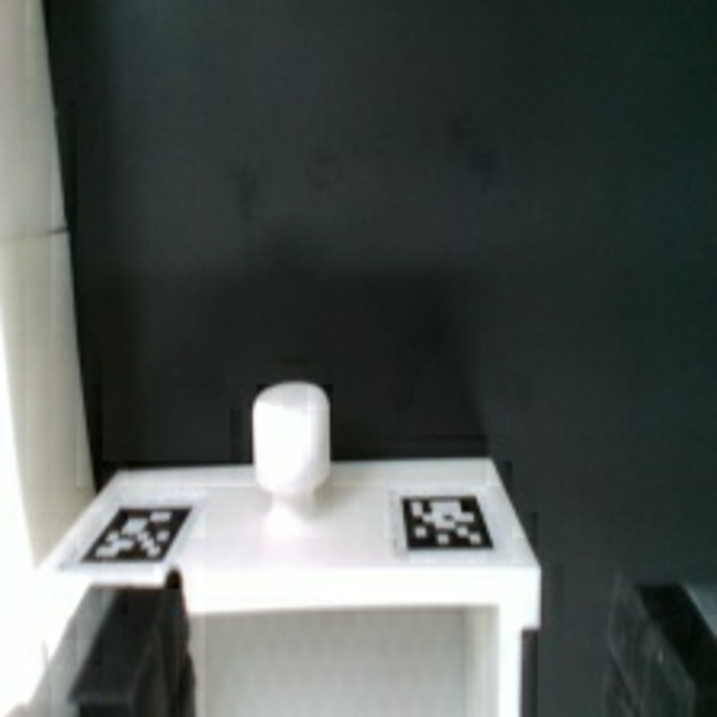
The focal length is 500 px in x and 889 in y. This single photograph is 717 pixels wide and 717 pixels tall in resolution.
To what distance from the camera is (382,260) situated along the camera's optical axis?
0.473ft

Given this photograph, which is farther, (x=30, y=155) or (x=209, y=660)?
(x=209, y=660)

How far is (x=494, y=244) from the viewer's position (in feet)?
0.470

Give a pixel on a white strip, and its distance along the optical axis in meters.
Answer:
(27,321), 0.126 meters

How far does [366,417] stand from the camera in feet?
0.492

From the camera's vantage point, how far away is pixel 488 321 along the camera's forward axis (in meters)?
0.146

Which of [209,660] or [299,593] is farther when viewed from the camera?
[209,660]

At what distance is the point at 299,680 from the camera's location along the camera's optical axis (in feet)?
0.526

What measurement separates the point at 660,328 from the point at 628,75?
1.64 inches

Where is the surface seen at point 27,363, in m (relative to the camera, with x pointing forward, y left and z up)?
(0.125, 0.083, -0.001)

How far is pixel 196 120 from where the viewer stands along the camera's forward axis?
14.0cm

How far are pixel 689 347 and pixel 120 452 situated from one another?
0.168 m

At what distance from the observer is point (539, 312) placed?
0.146 meters

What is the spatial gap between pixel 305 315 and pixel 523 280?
0.063 metres

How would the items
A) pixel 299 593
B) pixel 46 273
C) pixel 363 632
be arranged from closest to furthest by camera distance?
pixel 299 593, pixel 46 273, pixel 363 632

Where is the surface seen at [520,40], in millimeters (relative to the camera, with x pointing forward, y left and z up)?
(136, -42, 47)

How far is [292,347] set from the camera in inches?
5.80
